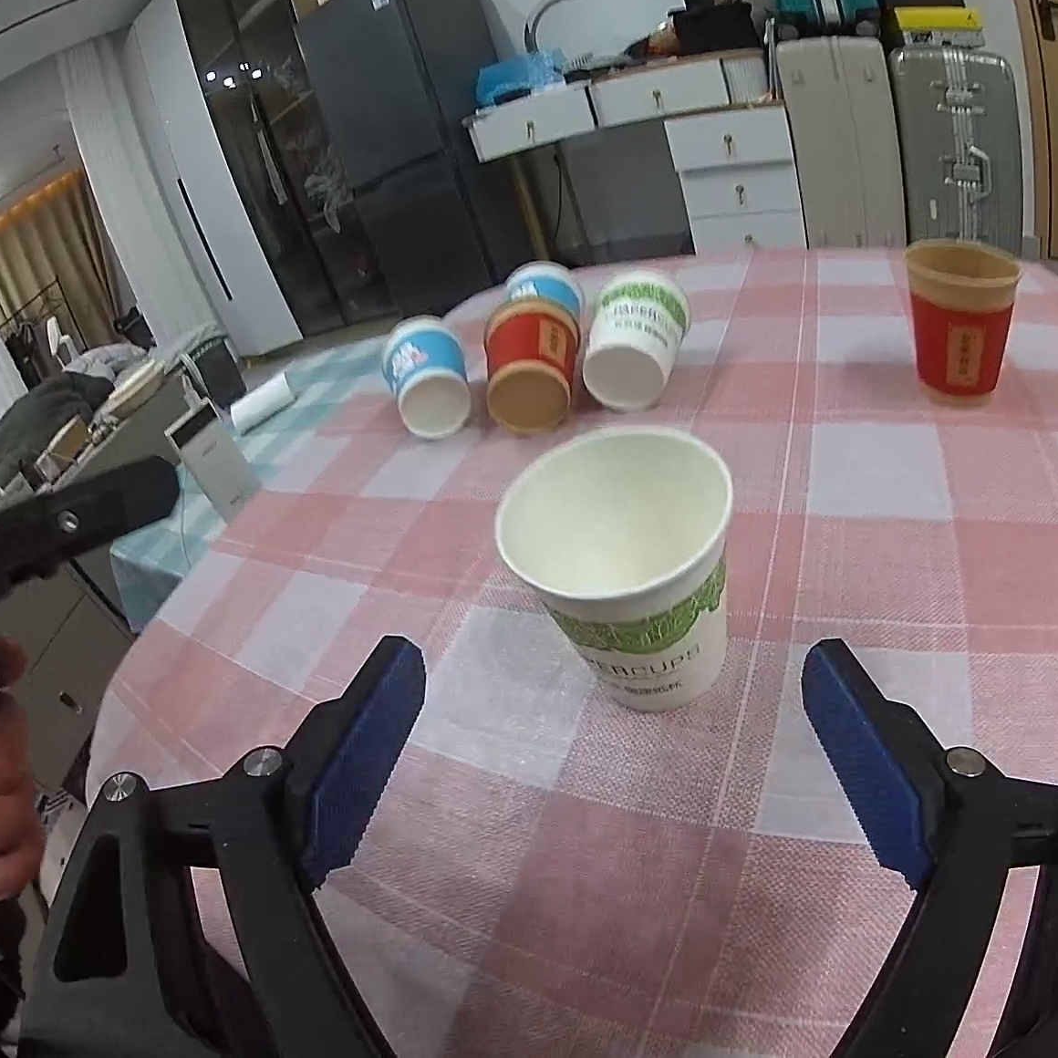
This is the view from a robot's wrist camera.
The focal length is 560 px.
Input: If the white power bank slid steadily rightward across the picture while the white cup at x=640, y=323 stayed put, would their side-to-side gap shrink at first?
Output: yes
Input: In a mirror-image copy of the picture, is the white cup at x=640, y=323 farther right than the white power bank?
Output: no
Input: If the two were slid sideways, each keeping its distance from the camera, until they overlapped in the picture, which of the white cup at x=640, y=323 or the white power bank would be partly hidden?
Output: the white power bank
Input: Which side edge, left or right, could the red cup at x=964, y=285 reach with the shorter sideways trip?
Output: right
